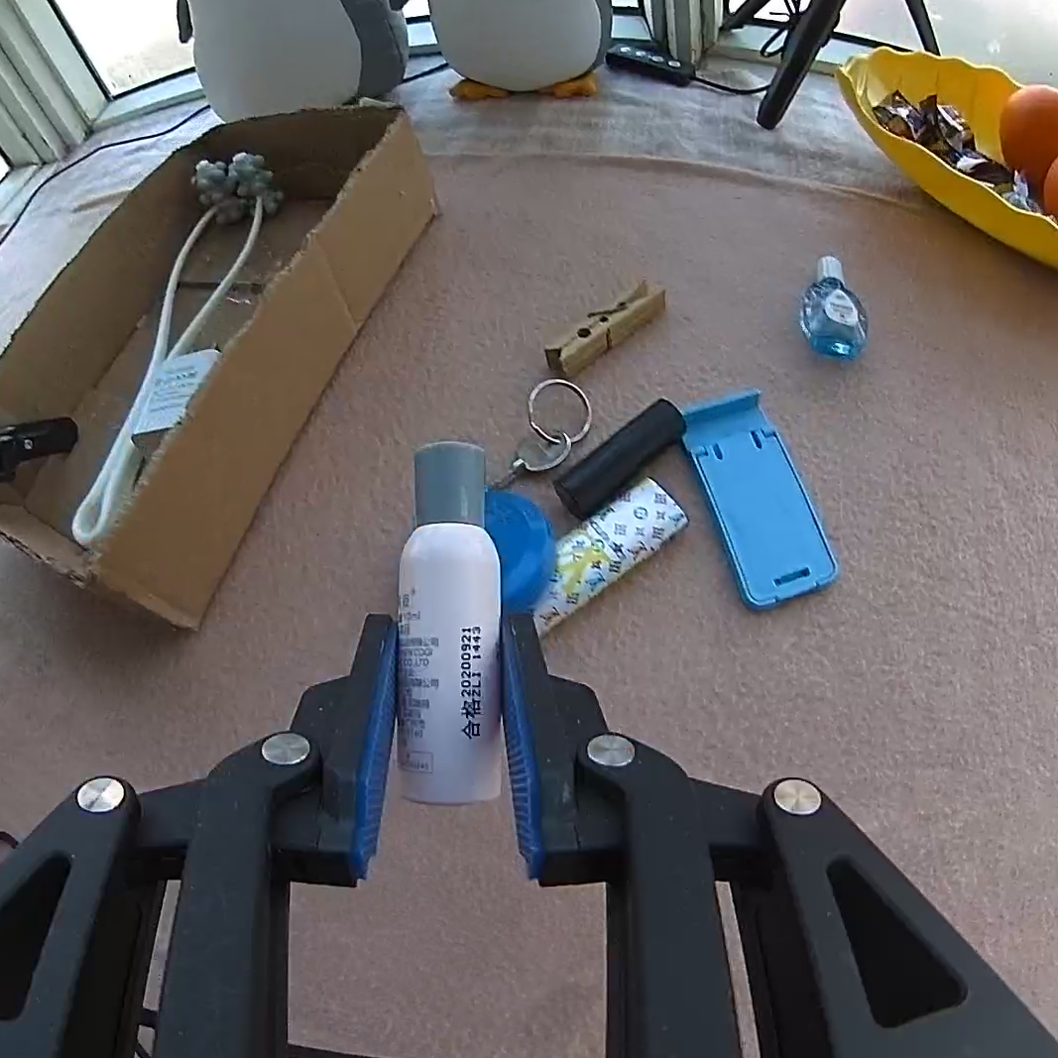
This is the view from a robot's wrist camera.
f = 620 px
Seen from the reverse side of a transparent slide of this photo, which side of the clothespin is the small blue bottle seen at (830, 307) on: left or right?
Left.

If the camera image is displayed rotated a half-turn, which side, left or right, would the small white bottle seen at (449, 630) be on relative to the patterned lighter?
Right.

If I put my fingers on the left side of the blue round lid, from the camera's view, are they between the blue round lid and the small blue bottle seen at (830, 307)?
No.

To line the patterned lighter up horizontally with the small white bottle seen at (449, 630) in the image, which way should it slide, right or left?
Left.

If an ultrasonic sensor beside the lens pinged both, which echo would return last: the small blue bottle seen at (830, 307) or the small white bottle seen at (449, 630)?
The small blue bottle.

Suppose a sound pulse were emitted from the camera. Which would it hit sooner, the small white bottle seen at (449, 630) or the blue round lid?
The small white bottle.

